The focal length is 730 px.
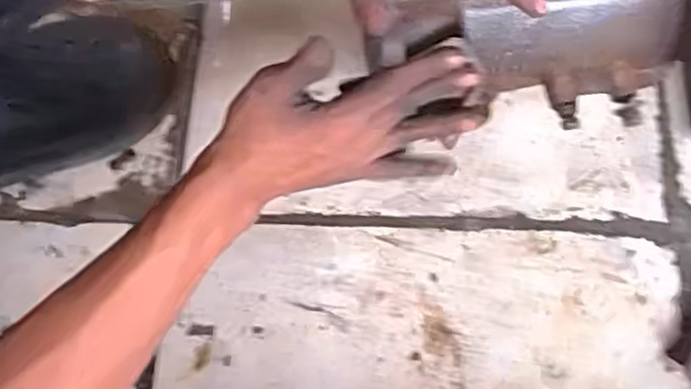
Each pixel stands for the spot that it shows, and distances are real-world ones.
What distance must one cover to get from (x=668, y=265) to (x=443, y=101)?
24.9 cm

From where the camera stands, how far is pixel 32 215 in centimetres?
61.3

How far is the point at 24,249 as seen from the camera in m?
0.609

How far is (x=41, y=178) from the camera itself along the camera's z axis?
617mm

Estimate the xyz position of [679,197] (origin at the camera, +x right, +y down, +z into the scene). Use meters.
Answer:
(0.274, 0.002, 0.580)

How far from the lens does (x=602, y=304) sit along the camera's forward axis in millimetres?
562

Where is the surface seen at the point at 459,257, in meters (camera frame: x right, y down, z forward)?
(0.092, 0.048, 0.579)

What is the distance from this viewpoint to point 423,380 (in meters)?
0.557

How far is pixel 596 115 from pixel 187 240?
35.9 centimetres

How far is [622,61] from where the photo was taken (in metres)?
0.463

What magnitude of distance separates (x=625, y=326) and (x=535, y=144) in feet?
0.519

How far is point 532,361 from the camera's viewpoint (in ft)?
1.822

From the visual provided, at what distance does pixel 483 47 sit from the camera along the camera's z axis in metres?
0.434

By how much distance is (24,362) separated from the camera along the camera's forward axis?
0.376 metres

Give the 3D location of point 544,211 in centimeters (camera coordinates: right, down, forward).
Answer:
(16.2, 1.3, 58.5)
